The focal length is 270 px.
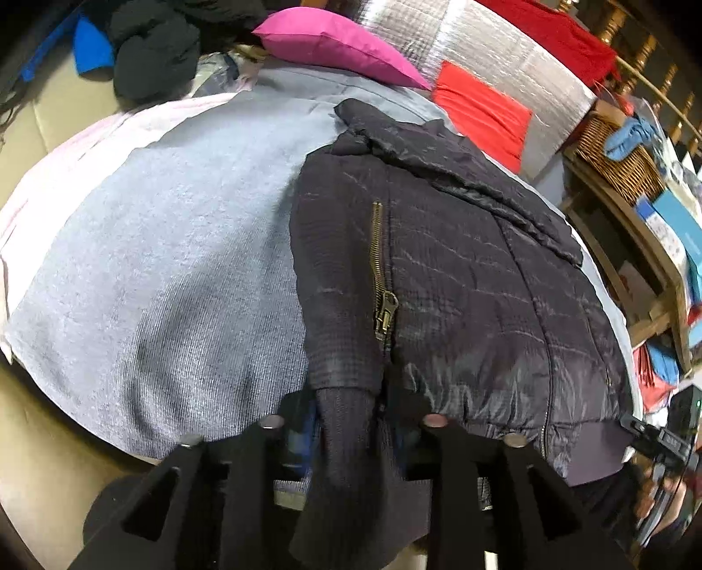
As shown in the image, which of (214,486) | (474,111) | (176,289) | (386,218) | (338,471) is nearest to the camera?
(214,486)

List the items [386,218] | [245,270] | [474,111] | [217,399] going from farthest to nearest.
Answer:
1. [474,111]
2. [386,218]
3. [245,270]
4. [217,399]

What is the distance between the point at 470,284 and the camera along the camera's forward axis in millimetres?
192

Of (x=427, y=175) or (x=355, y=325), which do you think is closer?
(x=355, y=325)

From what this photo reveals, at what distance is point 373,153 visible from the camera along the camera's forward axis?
0.920ft

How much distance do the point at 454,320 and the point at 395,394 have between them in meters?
0.085

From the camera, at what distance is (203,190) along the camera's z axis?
0.624 feet

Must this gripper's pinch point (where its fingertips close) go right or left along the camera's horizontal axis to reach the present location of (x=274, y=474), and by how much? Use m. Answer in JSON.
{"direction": "left", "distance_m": 0.021}

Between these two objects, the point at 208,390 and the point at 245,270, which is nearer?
the point at 208,390

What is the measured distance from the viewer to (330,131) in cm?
33.2

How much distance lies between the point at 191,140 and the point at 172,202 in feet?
0.429

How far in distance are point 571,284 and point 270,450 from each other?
0.436 meters

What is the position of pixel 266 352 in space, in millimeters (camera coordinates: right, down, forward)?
(-45, 30, 141)

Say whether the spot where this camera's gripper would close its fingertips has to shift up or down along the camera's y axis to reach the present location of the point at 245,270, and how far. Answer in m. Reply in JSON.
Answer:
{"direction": "up", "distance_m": 0.053}

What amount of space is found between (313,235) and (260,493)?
0.441 ft

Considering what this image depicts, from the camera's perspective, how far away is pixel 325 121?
0.353m

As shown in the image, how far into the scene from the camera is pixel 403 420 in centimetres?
8.4

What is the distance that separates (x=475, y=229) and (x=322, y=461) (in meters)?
0.268

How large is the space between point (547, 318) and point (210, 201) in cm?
31.2

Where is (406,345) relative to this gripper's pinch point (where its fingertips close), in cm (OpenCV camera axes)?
(3.2, -0.9, 1.3)

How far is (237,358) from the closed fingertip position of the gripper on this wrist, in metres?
0.060

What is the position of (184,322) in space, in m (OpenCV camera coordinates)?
(-0.093, 0.014, 0.130)

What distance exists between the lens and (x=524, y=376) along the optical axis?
6.25 inches

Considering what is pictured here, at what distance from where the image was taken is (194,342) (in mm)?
127

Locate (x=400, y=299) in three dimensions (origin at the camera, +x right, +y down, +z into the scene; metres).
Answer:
(0.031, 0.001, 0.159)

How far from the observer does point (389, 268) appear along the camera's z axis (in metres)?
0.173

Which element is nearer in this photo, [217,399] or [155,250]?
[217,399]
